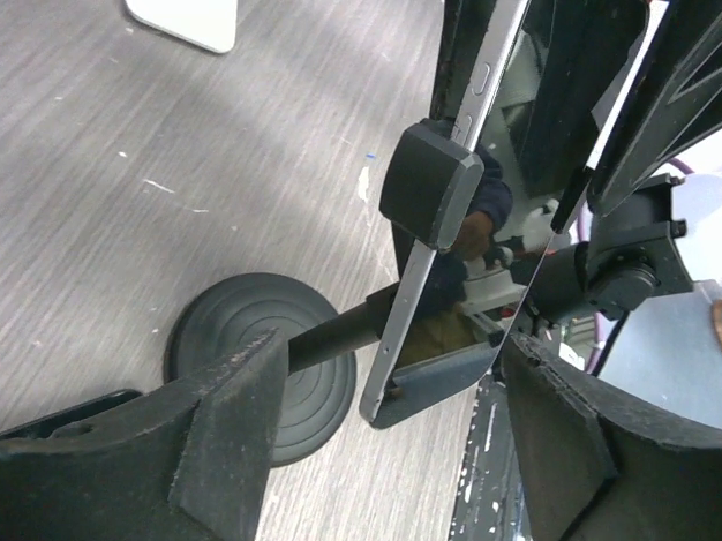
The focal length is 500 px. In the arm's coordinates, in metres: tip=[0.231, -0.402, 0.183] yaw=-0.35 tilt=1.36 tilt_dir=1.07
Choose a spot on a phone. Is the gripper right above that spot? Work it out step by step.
Phone: at (536, 57)
Going straight down, the gripper lands at: (394, 339)
Gap right in the image ≈ -0.005 m, ignoring height (the point only appears right of the landing spot because of the viewpoint)
Gap up in the image ≈ 0.051 m
Image right, in the arm's axes = (cos(yaw), sin(yaw)) = (cos(-0.35), sin(-0.35)) = (0.939, -0.343)
Image up, in the arm's axes = (-sin(yaw), cos(yaw)) = (0.343, 0.939)
Move = gap right × image right + gap up × image up = -0.005 × (0.939, -0.343) + 0.051 × (0.343, 0.939) = (0.013, 0.050) m
Target = tip + move = (0.231, -0.402) + (0.013, 0.050) = (0.244, -0.352) m
Length of the move = √(0.013² + 0.050²) = 0.052 m
Lined up (within 0.02 m)? 0.052 ≥ 0.02, so no
